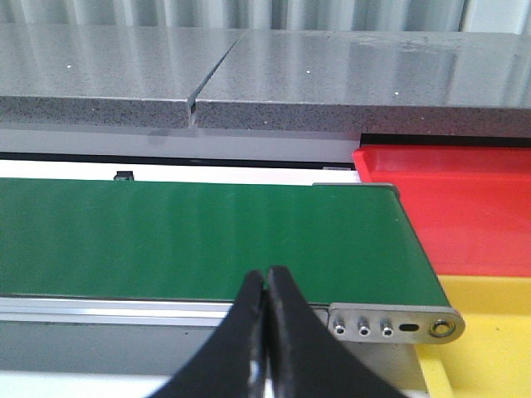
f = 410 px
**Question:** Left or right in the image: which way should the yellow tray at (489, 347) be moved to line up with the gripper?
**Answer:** Left.

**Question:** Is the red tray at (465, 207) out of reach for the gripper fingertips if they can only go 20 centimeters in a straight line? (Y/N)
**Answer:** Y.

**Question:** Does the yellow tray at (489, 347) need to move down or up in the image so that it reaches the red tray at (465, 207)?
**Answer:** Up.

